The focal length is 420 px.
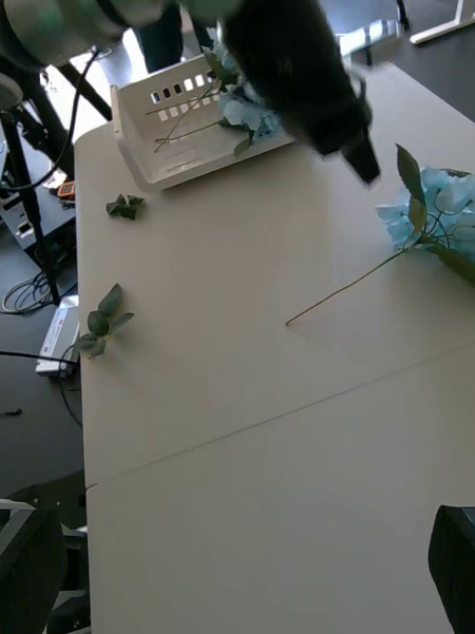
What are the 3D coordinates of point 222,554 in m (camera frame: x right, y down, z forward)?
(-0.015, 0.236, 0.410)

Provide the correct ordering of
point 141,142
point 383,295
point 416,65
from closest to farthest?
point 383,295 < point 141,142 < point 416,65

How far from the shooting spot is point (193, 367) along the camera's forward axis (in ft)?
1.79

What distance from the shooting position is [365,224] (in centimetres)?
62.1

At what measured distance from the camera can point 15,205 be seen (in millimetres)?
2006

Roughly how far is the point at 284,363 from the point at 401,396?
5.51 inches

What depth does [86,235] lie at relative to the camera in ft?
2.52

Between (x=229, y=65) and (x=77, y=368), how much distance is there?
1.14m

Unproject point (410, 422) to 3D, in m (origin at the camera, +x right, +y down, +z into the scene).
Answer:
(0.184, 0.113, 0.441)

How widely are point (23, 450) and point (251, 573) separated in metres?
1.22

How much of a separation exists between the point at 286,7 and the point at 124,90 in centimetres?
63.9

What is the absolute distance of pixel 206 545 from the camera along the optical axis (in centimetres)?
41.8

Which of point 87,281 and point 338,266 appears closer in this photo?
point 338,266

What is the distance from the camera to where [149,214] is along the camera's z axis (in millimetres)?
760

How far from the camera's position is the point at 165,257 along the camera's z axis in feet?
2.24

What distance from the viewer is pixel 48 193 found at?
198.2 cm

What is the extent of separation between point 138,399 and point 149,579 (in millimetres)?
204

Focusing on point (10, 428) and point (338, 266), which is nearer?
point (338, 266)

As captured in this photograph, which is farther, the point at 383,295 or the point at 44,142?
the point at 44,142

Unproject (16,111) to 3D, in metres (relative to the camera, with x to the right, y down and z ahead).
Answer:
(-0.553, -0.515, 1.025)

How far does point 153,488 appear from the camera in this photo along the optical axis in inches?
18.27

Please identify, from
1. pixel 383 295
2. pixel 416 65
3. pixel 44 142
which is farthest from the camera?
pixel 416 65

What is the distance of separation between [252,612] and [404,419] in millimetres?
240
